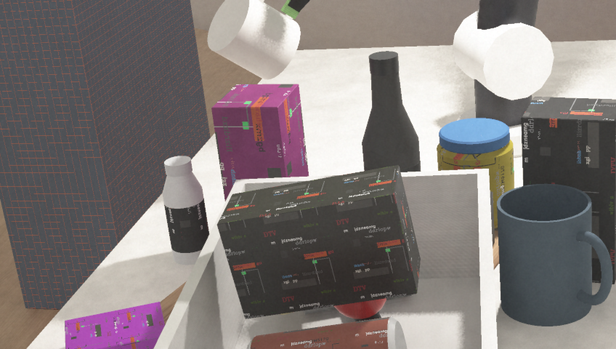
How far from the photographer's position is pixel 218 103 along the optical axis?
3.767ft

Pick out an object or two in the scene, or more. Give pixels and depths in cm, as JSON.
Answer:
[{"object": "box", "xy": [321, 243], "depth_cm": 91.2}]

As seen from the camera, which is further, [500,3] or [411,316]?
[500,3]

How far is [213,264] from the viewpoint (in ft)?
3.193

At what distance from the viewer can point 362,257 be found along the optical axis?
91.2 cm

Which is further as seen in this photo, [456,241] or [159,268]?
[159,268]

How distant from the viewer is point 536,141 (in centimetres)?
105.7

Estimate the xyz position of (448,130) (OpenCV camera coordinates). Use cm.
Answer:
(15.9, -5.0, 122.2)

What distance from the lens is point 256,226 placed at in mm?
915

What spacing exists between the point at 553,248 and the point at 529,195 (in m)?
0.086

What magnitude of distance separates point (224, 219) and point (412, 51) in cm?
105.1

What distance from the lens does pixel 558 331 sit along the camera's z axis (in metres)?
1.017

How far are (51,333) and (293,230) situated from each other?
0.344 m

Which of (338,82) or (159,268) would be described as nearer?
(159,268)

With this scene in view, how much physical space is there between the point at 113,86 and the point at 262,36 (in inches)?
58.14

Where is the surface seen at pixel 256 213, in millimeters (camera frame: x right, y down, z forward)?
(-44, 33, 920)

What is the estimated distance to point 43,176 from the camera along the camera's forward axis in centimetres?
270.1

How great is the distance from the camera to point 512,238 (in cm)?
100.9
